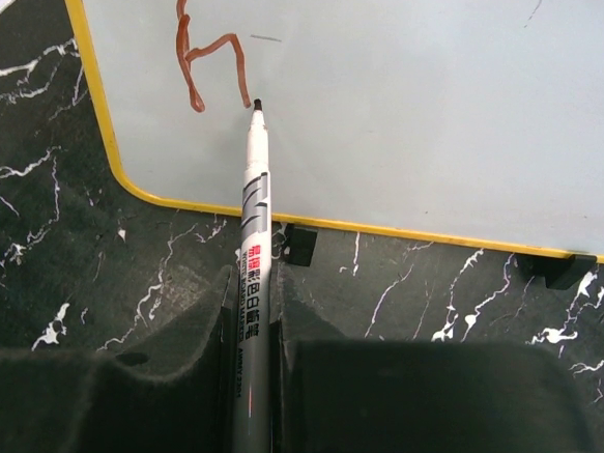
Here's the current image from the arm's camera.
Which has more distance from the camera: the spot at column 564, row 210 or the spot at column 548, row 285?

It would be the spot at column 548, row 285.

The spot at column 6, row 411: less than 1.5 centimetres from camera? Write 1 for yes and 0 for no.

0

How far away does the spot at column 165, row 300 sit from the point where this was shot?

It's 26.4 centimetres away.

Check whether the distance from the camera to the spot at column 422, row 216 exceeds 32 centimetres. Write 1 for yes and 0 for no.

0

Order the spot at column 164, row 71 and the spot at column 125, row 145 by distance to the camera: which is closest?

That would be the spot at column 164, row 71.

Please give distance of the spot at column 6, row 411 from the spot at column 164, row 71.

They're about 16.5 centimetres apart.

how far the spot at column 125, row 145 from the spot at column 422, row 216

roughly 15.3 centimetres

